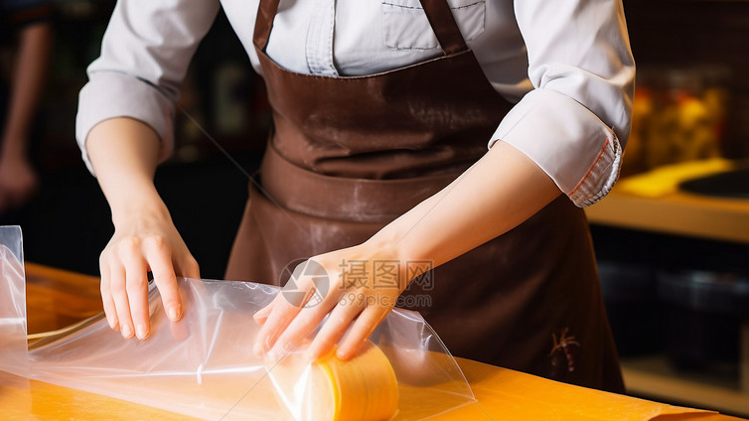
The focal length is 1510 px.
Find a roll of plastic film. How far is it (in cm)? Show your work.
Location: (352, 392)
Opposite edges: (308, 420), (393, 369)
Size in pixels = √((393 - 308)² + (420 - 369)²) = 99 px
Actual size ≈ 8.3 cm
Distance from the camera = focal length · actual size / size in pixels = 1510 · 8.3 / 99 = 126.6 cm
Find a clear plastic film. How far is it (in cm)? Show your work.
Location: (250, 380)
Opposite edges: (33, 350), (471, 392)
Size in pixels = √((471 - 33)² + (392 - 350)²) = 440 px
Actual size ≈ 39.8 cm
Distance from the camera = focal length · actual size / size in pixels = 1510 · 39.8 / 440 = 136.6 cm
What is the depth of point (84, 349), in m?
1.464
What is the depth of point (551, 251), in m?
1.616
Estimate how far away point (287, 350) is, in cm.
131.2
